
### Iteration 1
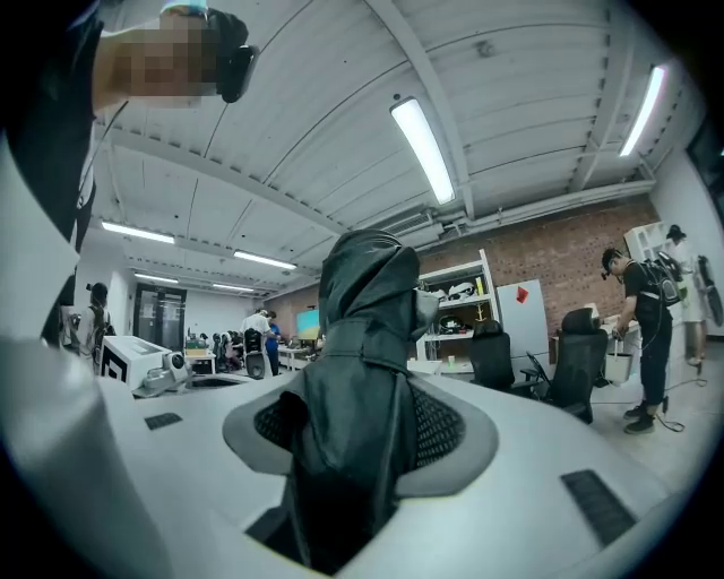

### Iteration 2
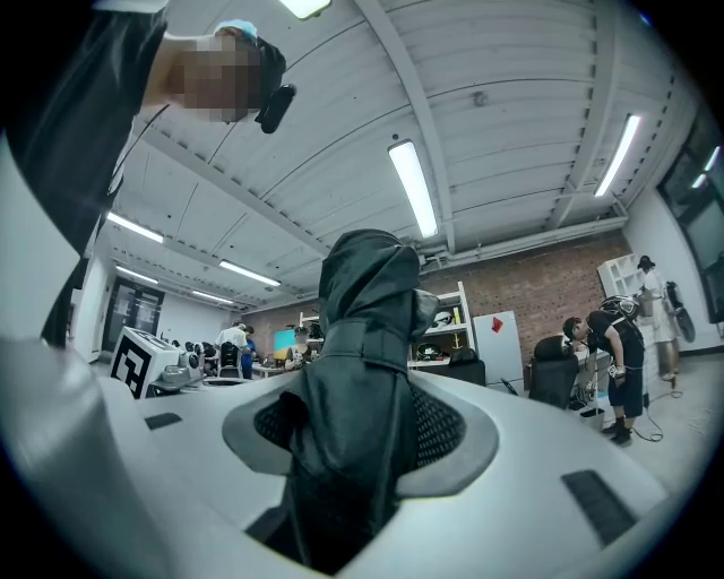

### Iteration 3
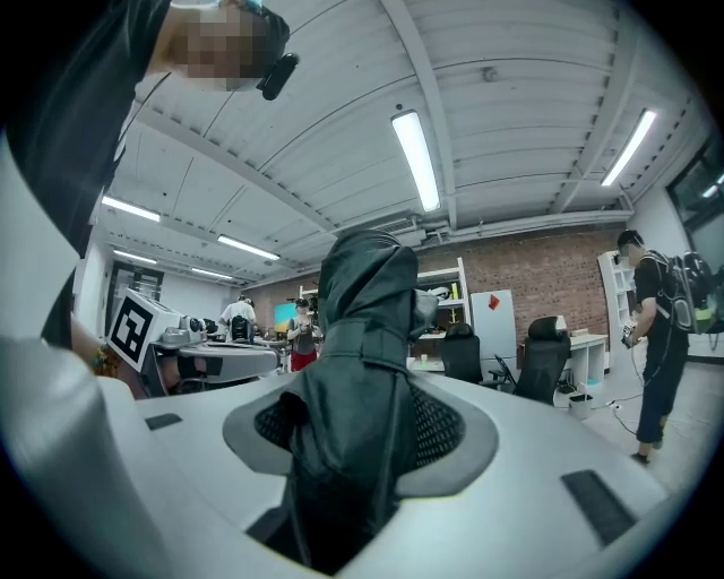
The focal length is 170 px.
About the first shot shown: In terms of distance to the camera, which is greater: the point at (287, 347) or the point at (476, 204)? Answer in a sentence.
Between the point at (287, 347) and the point at (476, 204), the one lying at greater depth is the point at (287, 347).

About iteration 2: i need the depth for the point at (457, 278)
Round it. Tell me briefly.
The depth of the point at (457, 278) is 9 feet.

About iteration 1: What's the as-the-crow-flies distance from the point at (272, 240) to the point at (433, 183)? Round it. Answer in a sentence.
From the point at (272, 240) to the point at (433, 183) it is 9 feet.

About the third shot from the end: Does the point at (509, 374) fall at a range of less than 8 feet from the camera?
yes

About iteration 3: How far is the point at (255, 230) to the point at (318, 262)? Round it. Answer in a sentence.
The distance from the point at (255, 230) to the point at (318, 262) is 6 feet.

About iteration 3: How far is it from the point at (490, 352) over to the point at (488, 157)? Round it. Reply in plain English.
Straight-line distance, the point at (490, 352) to the point at (488, 157): 8 feet.

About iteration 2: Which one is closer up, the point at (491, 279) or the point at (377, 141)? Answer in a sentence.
Of the two, the point at (491, 279) and the point at (377, 141), the one nearest the camera is the point at (377, 141).

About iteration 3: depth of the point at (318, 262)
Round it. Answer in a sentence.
Seen from the camera, the point at (318, 262) lies at a depth of 14 feet.

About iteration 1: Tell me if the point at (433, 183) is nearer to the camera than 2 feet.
no

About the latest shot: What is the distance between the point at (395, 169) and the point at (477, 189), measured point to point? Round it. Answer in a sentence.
The distance of the point at (395, 169) from the point at (477, 189) is about 4 feet.

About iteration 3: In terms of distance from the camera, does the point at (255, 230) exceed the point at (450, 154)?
yes

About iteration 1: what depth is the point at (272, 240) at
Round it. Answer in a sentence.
The distance from the camera to the point at (272, 240) is 10 feet.

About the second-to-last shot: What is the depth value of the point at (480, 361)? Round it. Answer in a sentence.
The distance between the lens and the point at (480, 361) is 5 feet.

